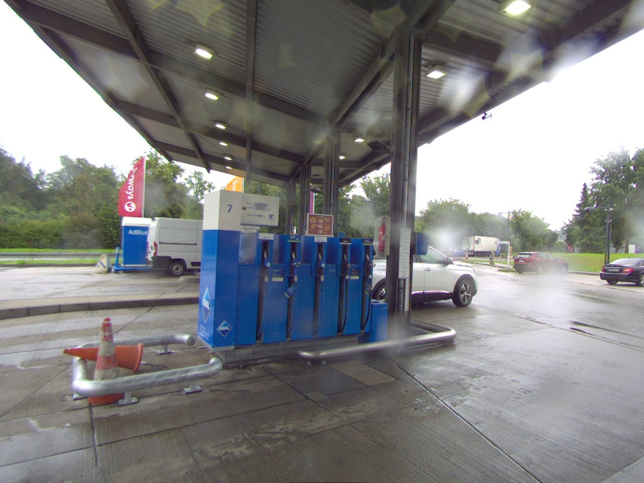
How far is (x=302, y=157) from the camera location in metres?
17.9

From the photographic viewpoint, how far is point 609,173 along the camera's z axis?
49390 millimetres

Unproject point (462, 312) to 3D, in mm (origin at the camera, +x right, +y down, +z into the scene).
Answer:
(3093, 1506, 8604)

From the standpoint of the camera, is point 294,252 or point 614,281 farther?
point 614,281

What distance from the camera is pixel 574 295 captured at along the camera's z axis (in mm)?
12113

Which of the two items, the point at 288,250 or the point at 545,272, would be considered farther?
the point at 545,272

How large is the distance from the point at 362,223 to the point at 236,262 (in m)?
55.6

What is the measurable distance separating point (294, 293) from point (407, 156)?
2966 mm

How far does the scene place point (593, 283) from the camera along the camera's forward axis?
17700 mm

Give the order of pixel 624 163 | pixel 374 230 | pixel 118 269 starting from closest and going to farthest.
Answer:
pixel 374 230
pixel 118 269
pixel 624 163

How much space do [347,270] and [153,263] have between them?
44.6 feet

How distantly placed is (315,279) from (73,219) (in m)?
40.7

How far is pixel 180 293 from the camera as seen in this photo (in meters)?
9.65

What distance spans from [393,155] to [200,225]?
10.6 ft

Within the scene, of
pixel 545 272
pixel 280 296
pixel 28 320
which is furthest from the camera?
pixel 545 272

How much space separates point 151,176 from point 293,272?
3976 centimetres

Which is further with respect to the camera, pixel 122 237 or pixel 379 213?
pixel 122 237

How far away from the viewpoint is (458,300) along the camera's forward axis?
992 cm

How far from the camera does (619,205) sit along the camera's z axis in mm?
47760

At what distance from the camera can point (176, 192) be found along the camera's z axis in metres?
43.7

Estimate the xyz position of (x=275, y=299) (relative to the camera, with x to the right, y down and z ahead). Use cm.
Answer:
(-59, 70, 501)

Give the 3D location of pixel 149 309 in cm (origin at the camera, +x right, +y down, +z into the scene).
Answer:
(-369, 141, 858)

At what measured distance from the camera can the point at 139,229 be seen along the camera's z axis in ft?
62.7
